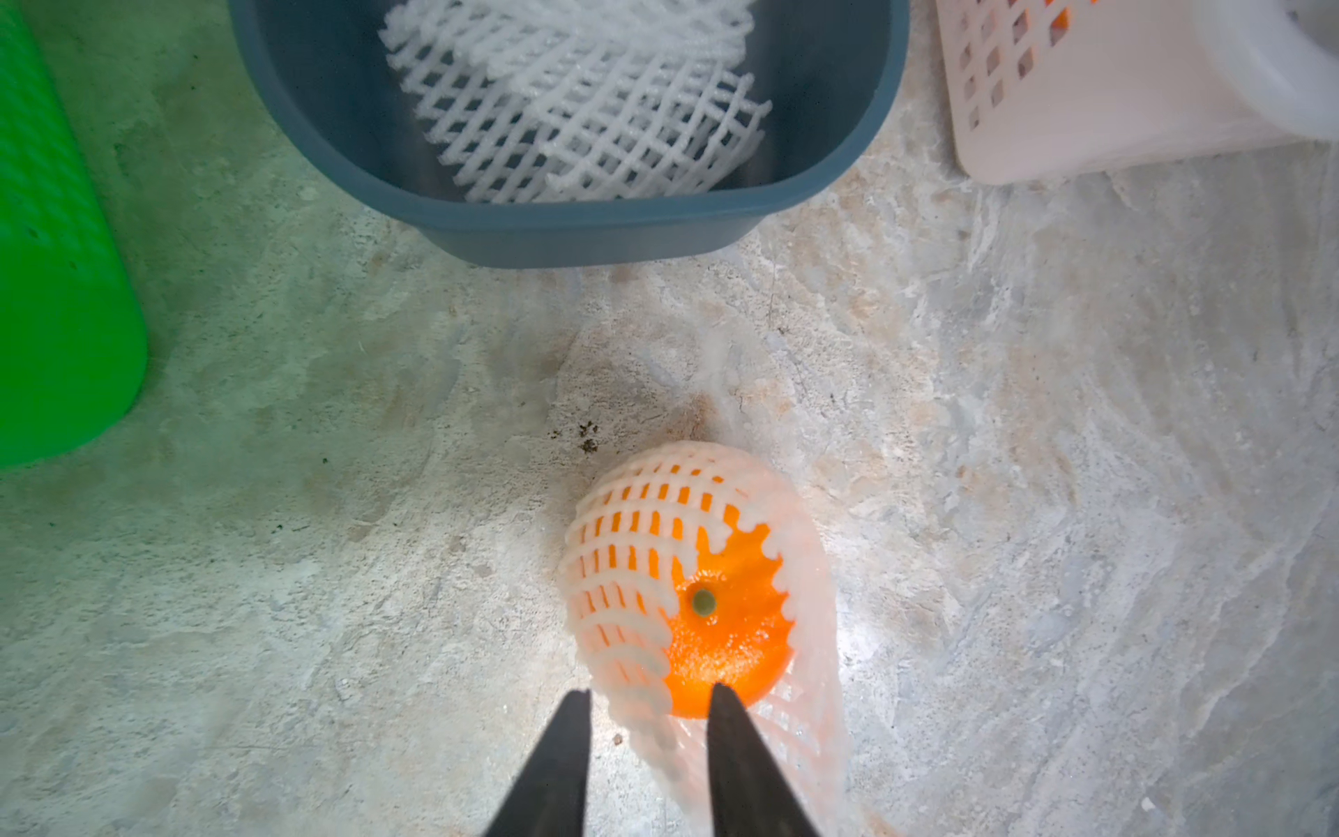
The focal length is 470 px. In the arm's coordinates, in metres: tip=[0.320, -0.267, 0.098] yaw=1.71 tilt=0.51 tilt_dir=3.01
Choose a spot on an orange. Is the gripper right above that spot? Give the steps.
Orange: pixel (732, 629)
Going straight down, the gripper lands at: (640, 653)
Offset right in the picture ~ 0.024 m
Offset up in the picture ~ 0.004 m
Picture right, in the arm's axes = (cos(yaw), sin(yaw)) = (cos(1.71), sin(1.71)) = (-0.139, 0.990)
Picture up, in the arm's axes = (-sin(yaw), cos(yaw)) = (-0.990, -0.139)
Move = offset right * picture right + offset up * picture up = 0.024 * (-0.139, 0.990) + 0.004 * (-0.990, -0.139) = (-0.007, 0.023) m
Goal = tip + move = (0.320, -0.267) + (-0.007, 0.023) = (0.313, -0.244) m
Distance to move = sqrt((-0.007)**2 + 0.023**2) = 0.024 m
Lined up (within 0.02 m)? 0.024 >= 0.02, so no
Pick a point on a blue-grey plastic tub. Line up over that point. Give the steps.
Blue-grey plastic tub: pixel (825, 62)
Going straight down, the gripper lands at: (640, 653)
Offset right in the picture ~ 0.061 m
Offset up in the picture ~ 0.160 m
Picture right, in the arm's axes = (cos(yaw), sin(yaw)) = (cos(1.71), sin(1.71)) = (-0.139, 0.990)
Picture up, in the arm's axes = (-sin(yaw), cos(yaw)) = (-0.990, -0.139)
Move = offset right * picture right + offset up * picture up = 0.061 * (-0.139, 0.990) + 0.160 * (-0.990, -0.139) = (-0.167, 0.038) m
Goal = tip + move = (0.320, -0.267) + (-0.167, 0.038) = (0.153, -0.229) m
Distance to move = sqrt((-0.167)**2 + 0.038**2) = 0.171 m
Lined up already (within 0.02 m)? 0.171 >= 0.02, so no
